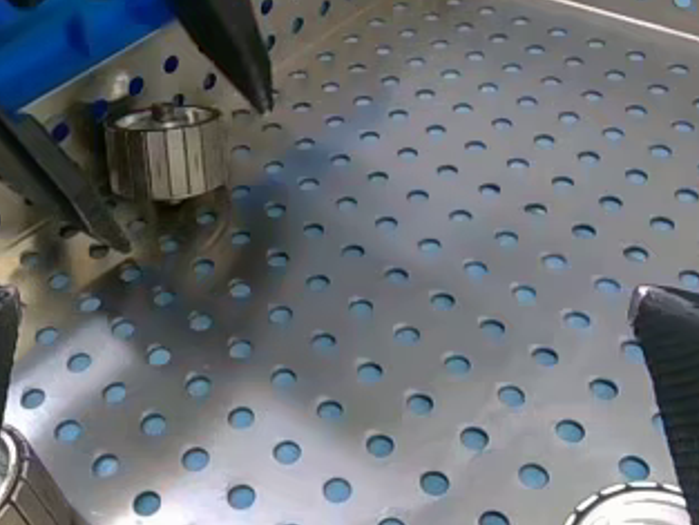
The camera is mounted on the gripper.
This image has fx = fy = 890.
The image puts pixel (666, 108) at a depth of 29.7 cm.
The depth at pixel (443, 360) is 22.5 cm.
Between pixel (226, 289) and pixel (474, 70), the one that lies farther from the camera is pixel (474, 70).
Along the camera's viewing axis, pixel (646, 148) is 28.1 cm out.
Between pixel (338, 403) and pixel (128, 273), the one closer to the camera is pixel (338, 403).
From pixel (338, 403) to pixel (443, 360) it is 2.9 cm.
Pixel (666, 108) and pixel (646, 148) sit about 2.4 cm from each other.
